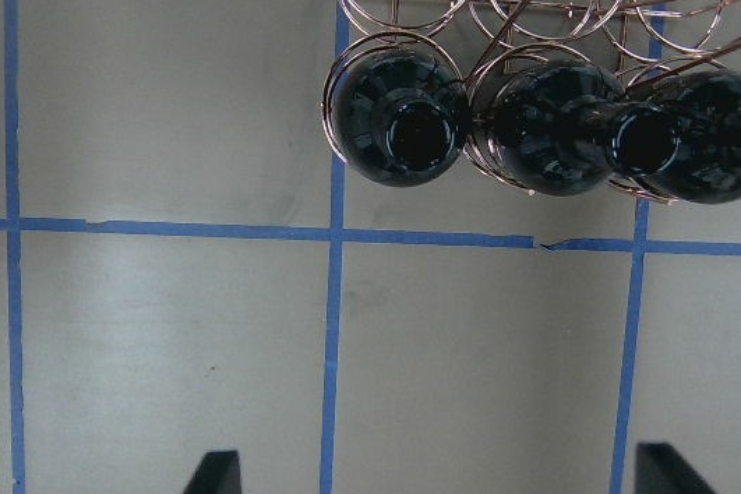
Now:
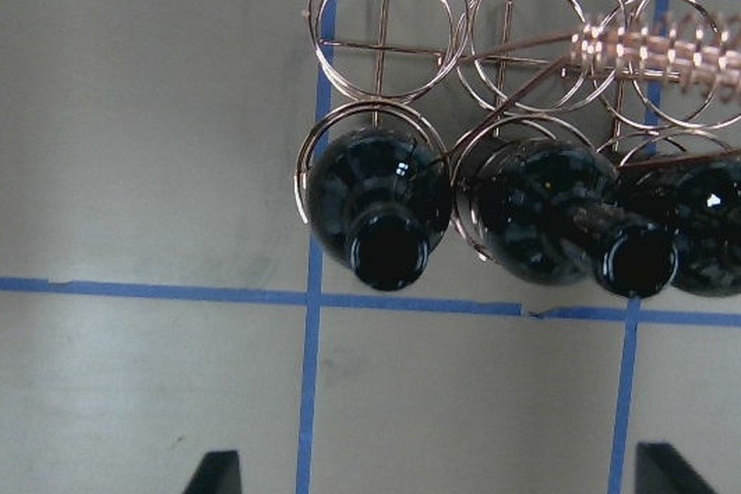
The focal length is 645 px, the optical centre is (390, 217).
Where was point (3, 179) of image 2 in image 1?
[41, 124]
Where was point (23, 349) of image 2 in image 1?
[63, 286]
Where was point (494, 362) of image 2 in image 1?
[508, 291]
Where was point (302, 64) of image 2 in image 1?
[321, 9]
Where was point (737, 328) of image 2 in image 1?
[738, 257]
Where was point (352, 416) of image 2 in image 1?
[374, 345]
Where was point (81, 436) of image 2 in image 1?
[120, 367]
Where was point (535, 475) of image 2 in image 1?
[547, 398]
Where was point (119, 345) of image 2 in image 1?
[154, 280]
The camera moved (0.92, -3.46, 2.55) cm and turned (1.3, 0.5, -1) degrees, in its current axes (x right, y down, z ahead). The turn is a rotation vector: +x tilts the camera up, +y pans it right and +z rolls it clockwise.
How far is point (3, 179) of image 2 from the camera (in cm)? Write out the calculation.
In image 1: (41, 124)
Lens distortion: small
With the camera's turn undone = (41, 124) rotated by (-1.3, -0.5, 1) degrees = (36, 132)
Disparity in y = 132 - 179 = -47 px
Pixels from centre = 132 - 217 = -85 px
Depth = (focal length × move down - pixels from centre × move ahead) / disparity = (645 × (-3.46) - (-85) × 2.55) / (-47) = (-2231.7 - (-216.75)) / (-47) = -2014.95 / (-47) = 42.9 cm
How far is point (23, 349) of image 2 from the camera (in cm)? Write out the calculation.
In image 1: (63, 286)
Lens distortion: small
With the camera's turn undone = (63, 286) rotated by (-1.3, -0.5, 1) degrees = (54, 295)
Disparity in y = 295 - 349 = -54 px
Pixels from centre = 295 - 217 = 78 px
Depth = (focal length × move down - pixels from centre × move ahead) / disparity = (645 × (-3.46) - 78 × 2.55) / (-54) = (-2231.7 - 198.9) / (-54) = -2430.6 / (-54) = 45.0 cm
